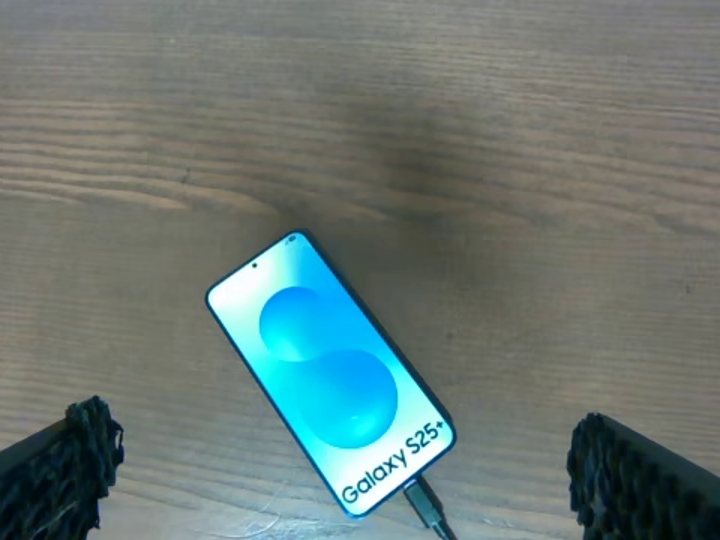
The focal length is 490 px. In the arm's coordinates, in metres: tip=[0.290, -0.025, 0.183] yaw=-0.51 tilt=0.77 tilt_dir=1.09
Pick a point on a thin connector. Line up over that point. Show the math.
Thin connector: pixel (420, 495)
Spot straight below the gripper: (350, 435)
Gap right in the image ≈ 0.038 m
Gap up in the image ≈ -0.031 m
Image right, in the arm's axes = (cos(yaw), sin(yaw)) = (cos(-0.51), sin(-0.51)) = (0.873, -0.488)
Image up, in the arm's axes = (-sin(yaw), cos(yaw)) = (0.488, 0.873)
Move = gap right × image right + gap up × image up = 0.038 × (0.873, -0.488) + (-0.031) × (0.488, 0.873) = (0.018, -0.046) m
Goal = tip + move = (0.290, -0.025) + (0.018, -0.046) = (0.308, -0.071) m
Length of the move = √(0.018² + (-0.046)²) = 0.049 m
Lined up to begin with (within 0.02 m)? 0.049 ≥ 0.02, so no
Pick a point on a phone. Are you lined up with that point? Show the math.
Phone: pixel (357, 405)
Spot straight below the gripper: (350, 435)
Gap right in the image ≈ 0.004 m
Gap up in the image ≈ 0.015 m
Image right, in the arm's axes = (cos(yaw), sin(yaw)) = (cos(-0.51), sin(-0.51)) = (0.873, -0.488)
Image up, in the arm's axes = (-sin(yaw), cos(yaw)) = (0.488, 0.873)
Move = gap right × image right + gap up × image up = 0.004 × (0.873, -0.488) + 0.015 × (0.488, 0.873) = (0.011, 0.011) m
Goal = tip + move = (0.290, -0.025) + (0.011, 0.011) = (0.301, -0.014) m
Length of the move = √(0.011² + 0.011²) = 0.016 m
Lined up (within 0.02 m)? 0.016 < 0.02, so yes
